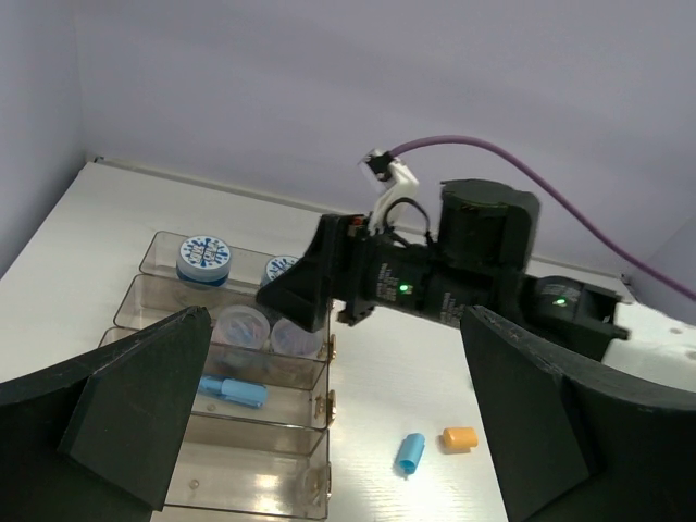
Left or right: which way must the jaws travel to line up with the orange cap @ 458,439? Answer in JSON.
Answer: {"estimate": "right"}
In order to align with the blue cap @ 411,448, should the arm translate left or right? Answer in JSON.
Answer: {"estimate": "right"}
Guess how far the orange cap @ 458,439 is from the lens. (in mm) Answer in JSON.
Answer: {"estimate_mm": 500}
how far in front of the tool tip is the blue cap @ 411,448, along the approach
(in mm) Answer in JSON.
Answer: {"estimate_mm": 59}
